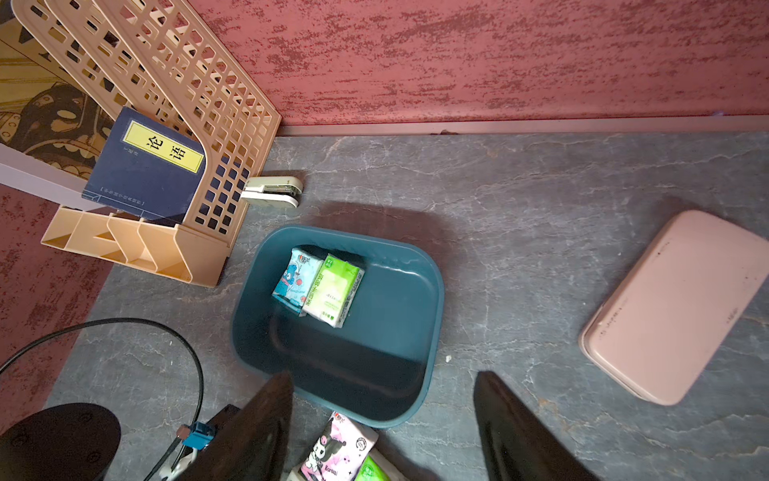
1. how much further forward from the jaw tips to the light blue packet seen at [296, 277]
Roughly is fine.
About 0.23 metres
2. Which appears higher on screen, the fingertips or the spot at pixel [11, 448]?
The fingertips
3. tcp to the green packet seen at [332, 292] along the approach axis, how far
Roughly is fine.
About 0.21 metres
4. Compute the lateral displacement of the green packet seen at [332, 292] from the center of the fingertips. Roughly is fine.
0.06 metres to the left
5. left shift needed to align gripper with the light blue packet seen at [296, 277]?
Yes
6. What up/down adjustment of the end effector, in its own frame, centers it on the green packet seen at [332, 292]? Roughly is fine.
0.12 metres down
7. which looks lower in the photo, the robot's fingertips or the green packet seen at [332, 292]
The robot's fingertips
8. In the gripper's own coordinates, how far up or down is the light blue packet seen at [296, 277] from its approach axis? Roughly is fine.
0.12 metres down
